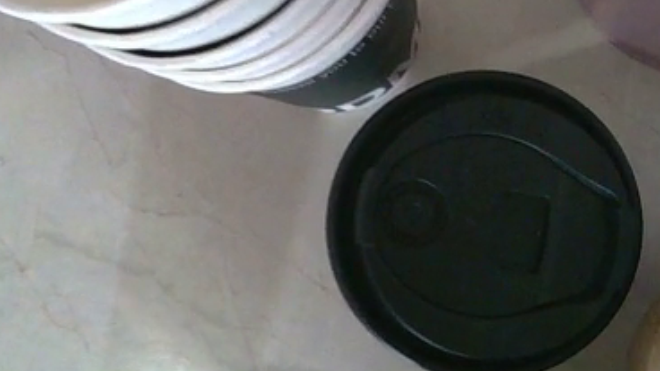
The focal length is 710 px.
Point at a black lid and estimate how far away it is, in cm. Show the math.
Pixel: (483, 219)
Edge pixels: (329, 225), (641, 225)
Span in the image = 641 - 329 = 312 px
True span ~ 8.3 cm
Distance = focal length * true span / span in the image = 710 * 8.3 / 312 = 18.9 cm
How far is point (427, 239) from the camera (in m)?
0.19
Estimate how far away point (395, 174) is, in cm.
19.2
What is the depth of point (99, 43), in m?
0.14
